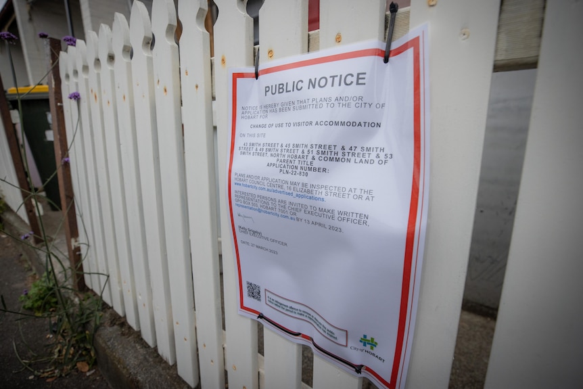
the pointed picket top at [121, 38] camera distance (centimeters):
76.4
spatial distance the black cable tie at [327, 352] to point [141, 42] (centimeters):
74.0
depth reading for the black cable tie at [327, 352] (centimeters):
51.9
